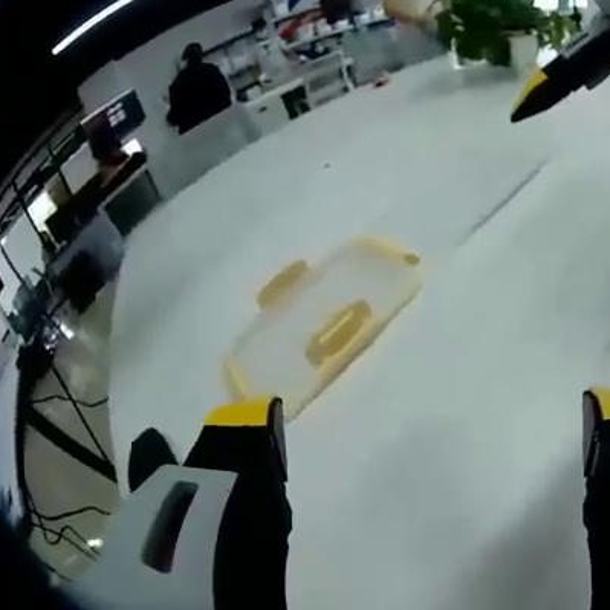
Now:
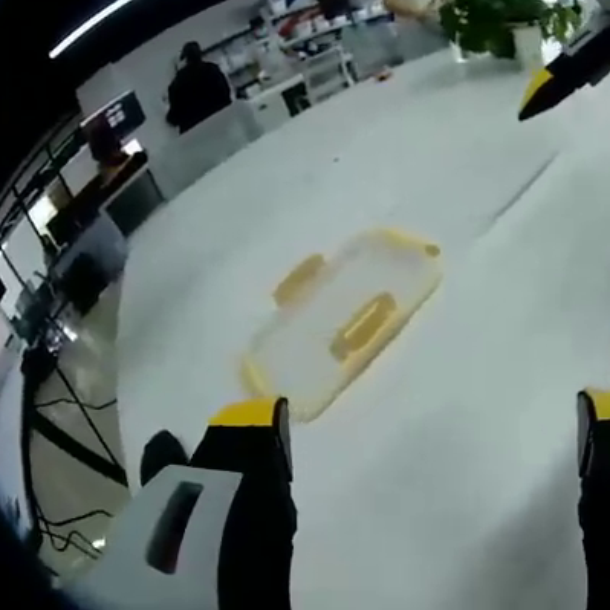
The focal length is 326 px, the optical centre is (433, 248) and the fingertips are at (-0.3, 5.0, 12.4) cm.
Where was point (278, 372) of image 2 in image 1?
[258, 373]
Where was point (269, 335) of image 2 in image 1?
[251, 337]
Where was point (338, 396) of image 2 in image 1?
[314, 400]
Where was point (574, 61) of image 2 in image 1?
[570, 64]
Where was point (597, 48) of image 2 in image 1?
[594, 51]
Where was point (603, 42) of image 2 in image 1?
[601, 44]
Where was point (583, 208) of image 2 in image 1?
[572, 217]
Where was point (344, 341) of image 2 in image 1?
[320, 346]
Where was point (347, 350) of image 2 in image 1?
[323, 355]
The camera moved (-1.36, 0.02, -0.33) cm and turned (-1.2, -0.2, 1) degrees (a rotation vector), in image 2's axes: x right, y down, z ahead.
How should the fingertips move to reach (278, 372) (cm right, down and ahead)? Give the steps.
In image 1: (258, 373)
Lens distortion: too large to triangulate
Depth by eye ≈ 23.7 cm
Right of the camera ≈ -13.0 cm
Down from the camera ≈ 10.4 cm
From the fingertips = (right, down, depth) - fingertips = (-13.0, 10.4, 23.7) - (-0.3, 5.0, 12.4) = (-12.7, 5.4, 11.3) cm
Between the fingers? no
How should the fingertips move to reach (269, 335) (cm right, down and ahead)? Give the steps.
In image 1: (251, 337)
Lens distortion: too large to triangulate
Depth by eye ≈ 27.1 cm
Right of the camera ≈ -15.4 cm
Down from the camera ≈ 8.2 cm
From the fingertips = (right, down, depth) - fingertips = (-15.4, 8.2, 27.1) - (-0.3, 5.0, 12.4) = (-15.1, 3.2, 14.7) cm
Between the fingers? no
